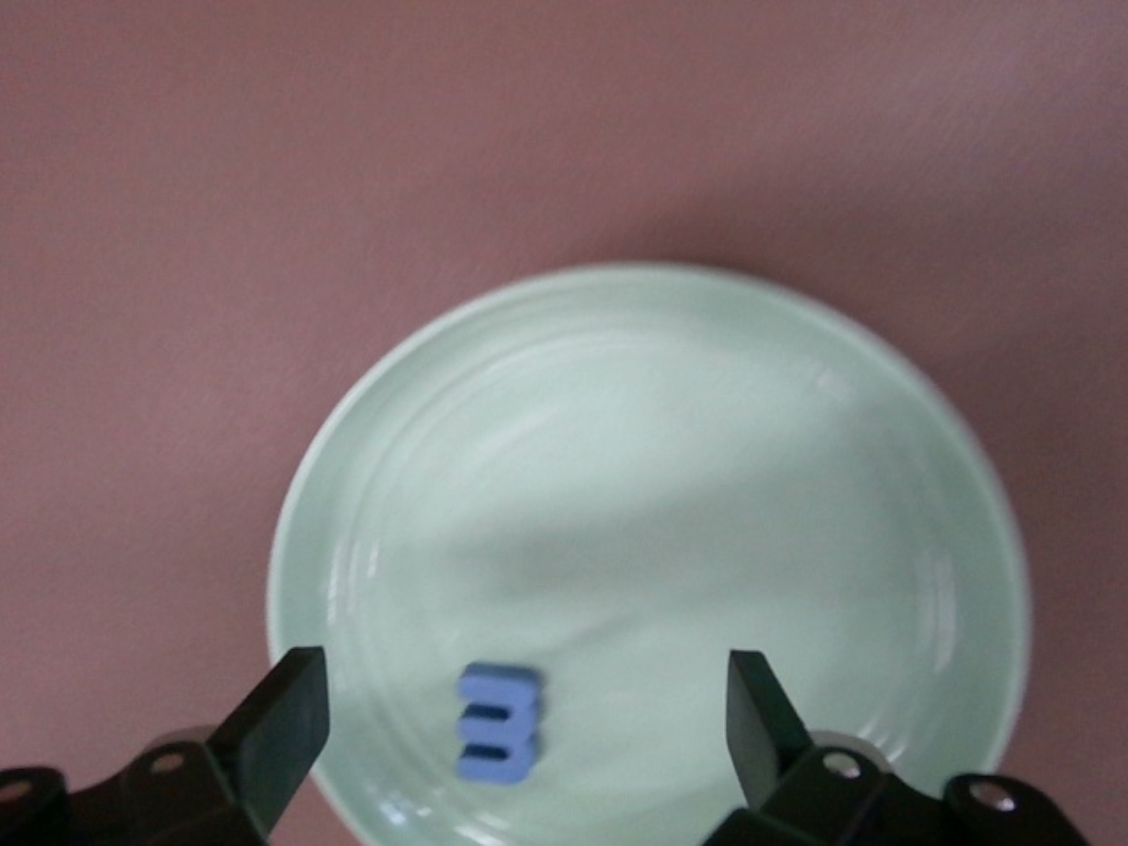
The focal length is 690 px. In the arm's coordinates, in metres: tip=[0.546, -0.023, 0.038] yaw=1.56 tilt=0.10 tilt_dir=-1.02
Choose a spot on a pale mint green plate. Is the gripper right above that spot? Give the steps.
Pale mint green plate: at (624, 474)
Spot straight below the gripper: (547, 617)
Gap right in the image ≈ 0.024 m
Gap up in the image ≈ 0.044 m
Image right, in the arm's axes = (cos(yaw), sin(yaw)) = (cos(1.56), sin(1.56)) = (0.011, 1.000)
Image up, in the arm's axes = (-sin(yaw), cos(yaw)) = (-1.000, 0.011)
Move = gap right * image right + gap up * image up = 0.024 * (0.011, 1.000) + 0.044 * (-1.000, 0.011) = (-0.044, 0.024) m
New position = tip + move = (0.546, -0.023) + (-0.044, 0.024) = (0.502, 0.001) m
Length of the move = sqrt((-0.044)^2 + 0.024^2) = 0.050 m
Lined up (within 0.02 m)? 0.050 >= 0.02, so no
